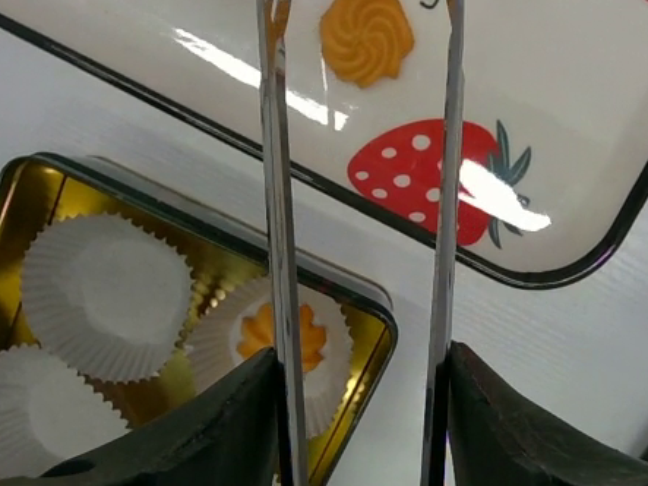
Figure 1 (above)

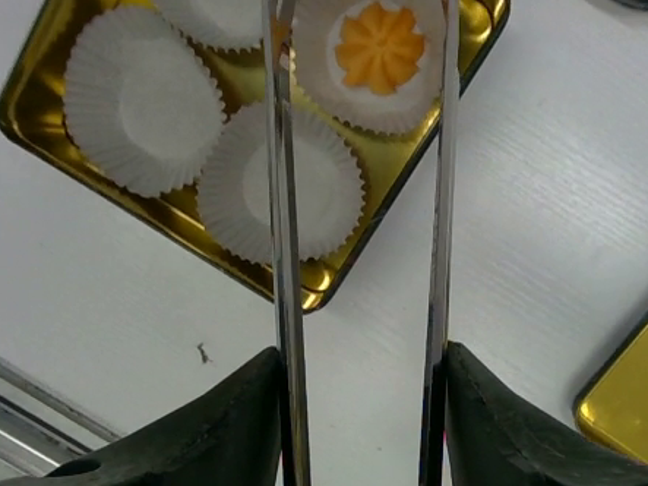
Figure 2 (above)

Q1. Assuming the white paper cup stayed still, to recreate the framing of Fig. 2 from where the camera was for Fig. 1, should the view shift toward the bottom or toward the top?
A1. Toward the bottom.

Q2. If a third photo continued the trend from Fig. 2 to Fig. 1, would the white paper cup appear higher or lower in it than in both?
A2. Lower.

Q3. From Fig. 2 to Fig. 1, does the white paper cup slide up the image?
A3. No.

